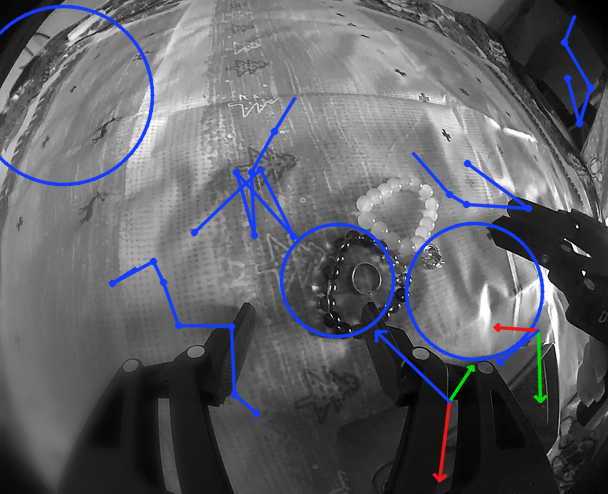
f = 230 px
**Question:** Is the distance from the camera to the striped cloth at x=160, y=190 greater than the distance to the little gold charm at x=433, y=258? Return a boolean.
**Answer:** False

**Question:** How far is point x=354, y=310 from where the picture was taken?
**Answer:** 5.3 inches.

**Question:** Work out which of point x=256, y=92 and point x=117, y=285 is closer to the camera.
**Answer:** Point x=117, y=285.

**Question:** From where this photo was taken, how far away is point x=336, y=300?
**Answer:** 5.3 inches.

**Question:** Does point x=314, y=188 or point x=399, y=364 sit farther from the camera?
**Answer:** Point x=314, y=188.

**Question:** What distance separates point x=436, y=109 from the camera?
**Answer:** 8.2 inches.

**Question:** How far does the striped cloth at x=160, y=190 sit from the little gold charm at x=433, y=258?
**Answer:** 7.8 inches.

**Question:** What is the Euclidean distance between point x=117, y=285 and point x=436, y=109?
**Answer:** 13.4 inches.

